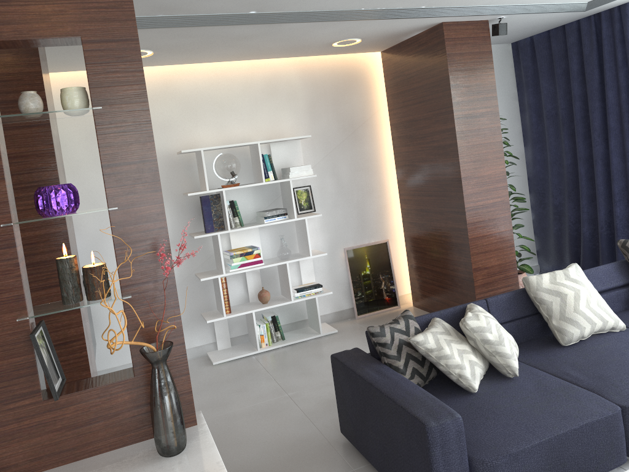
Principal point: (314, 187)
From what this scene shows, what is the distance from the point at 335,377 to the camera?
10.1ft

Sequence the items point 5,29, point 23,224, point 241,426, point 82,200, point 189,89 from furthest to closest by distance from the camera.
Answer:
point 189,89
point 82,200
point 241,426
point 23,224
point 5,29

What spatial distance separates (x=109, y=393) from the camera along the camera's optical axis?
1.77 metres

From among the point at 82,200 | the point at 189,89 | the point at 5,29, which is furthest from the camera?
the point at 189,89

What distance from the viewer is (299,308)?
5149mm

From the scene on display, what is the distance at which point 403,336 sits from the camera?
2918 millimetres

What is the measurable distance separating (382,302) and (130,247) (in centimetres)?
409

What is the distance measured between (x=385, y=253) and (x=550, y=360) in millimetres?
2506

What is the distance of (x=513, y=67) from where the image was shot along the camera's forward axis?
5908 mm

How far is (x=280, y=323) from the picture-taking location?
5.08m

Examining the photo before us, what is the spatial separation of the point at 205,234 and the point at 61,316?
1.76 metres

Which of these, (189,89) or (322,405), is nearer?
(322,405)

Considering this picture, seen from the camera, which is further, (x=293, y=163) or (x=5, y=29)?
(x=293, y=163)

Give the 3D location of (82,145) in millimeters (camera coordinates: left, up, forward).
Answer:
(1911, 347, 4459)

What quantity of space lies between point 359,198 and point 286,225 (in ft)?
2.61

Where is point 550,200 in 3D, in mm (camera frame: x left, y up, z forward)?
(-2480, -131, 5697)

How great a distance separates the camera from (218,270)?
4751mm

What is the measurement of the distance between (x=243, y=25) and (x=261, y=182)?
4.98 feet

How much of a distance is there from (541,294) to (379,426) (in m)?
1.39

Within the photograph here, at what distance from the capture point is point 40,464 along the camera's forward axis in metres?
1.69

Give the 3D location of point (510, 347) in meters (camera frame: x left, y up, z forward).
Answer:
(-1.07, -0.87, 2.95)

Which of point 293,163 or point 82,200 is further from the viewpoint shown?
point 293,163

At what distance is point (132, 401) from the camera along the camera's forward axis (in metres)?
1.79
